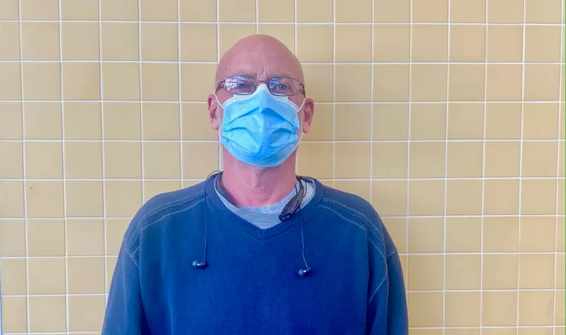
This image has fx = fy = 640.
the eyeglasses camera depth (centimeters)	104.0
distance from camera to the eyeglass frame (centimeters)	103.8
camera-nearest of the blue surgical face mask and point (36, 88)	blue surgical face mask
